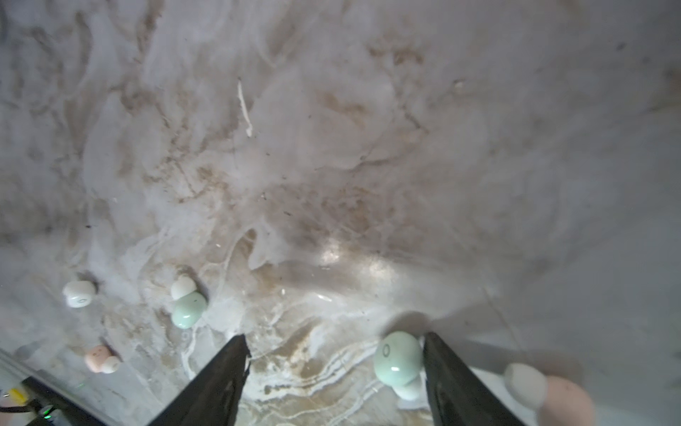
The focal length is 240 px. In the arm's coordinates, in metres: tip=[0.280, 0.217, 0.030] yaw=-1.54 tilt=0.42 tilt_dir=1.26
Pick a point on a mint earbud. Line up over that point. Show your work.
Mint earbud: pixel (398, 359)
Spot straight below the gripper: (345, 320)
Offset right in the picture ≈ 0.025 m
Offset up in the picture ≈ -0.001 m
Picture right, in the arm's axes = (cos(yaw), sin(yaw)) = (cos(-1.54), sin(-1.54)) = (0.031, -1.000)
Picture up, in the arm's axes = (-sin(yaw), cos(yaw)) = (1.000, 0.031)
Move = offset right * picture right + offset up * picture up = 0.025 * (0.031, -1.000) + (-0.001) * (1.000, 0.031) = (0.000, -0.025) m
Goal = tip + move = (0.280, 0.217) + (0.000, -0.025) = (0.280, 0.192) m
Distance to move = sqrt(0.000^2 + (-0.025)^2) = 0.025 m
Already lined up (within 0.02 m)? 0.025 >= 0.02, so no
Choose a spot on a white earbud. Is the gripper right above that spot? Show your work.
White earbud: pixel (79, 293)
Spot straight below the gripper: (345, 320)
Offset right in the picture ≈ -0.202 m
Offset up in the picture ≈ -0.032 m (measured in the arm's xy plane; from this camera angle, the point appears above the landing spot)
Picture right, in the arm's axes = (cos(yaw), sin(yaw)) = (cos(-1.54), sin(-1.54)) = (0.031, -1.000)
Picture up, in the arm's axes = (-sin(yaw), cos(yaw)) = (1.000, 0.031)
Move = offset right * picture right + offset up * picture up = -0.202 * (0.031, -1.000) + (-0.032) * (1.000, 0.031) = (-0.038, 0.201) m
Goal = tip + move = (0.280, 0.217) + (-0.038, 0.201) = (0.242, 0.418) m
Distance to move = sqrt((-0.038)^2 + 0.201^2) = 0.205 m
Lined up (within 0.02 m)? 0.205 >= 0.02, so no
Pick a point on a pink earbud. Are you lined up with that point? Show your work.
Pink earbud: pixel (552, 396)
Spot straight below the gripper: (345, 320)
Offset right in the picture ≈ 0.072 m
Offset up in the picture ≈ 0.003 m
Picture right, in the arm's axes = (cos(yaw), sin(yaw)) = (cos(-1.54), sin(-1.54)) = (0.031, -1.000)
Picture up, in the arm's axes = (-sin(yaw), cos(yaw)) = (1.000, 0.031)
Move = offset right * picture right + offset up * picture up = 0.072 * (0.031, -1.000) + 0.003 * (1.000, 0.031) = (0.005, -0.072) m
Goal = tip + move = (0.280, 0.217) + (0.005, -0.072) = (0.285, 0.145) m
Distance to move = sqrt(0.005^2 + (-0.072)^2) = 0.072 m
Lined up (within 0.02 m)? 0.072 >= 0.02, so no
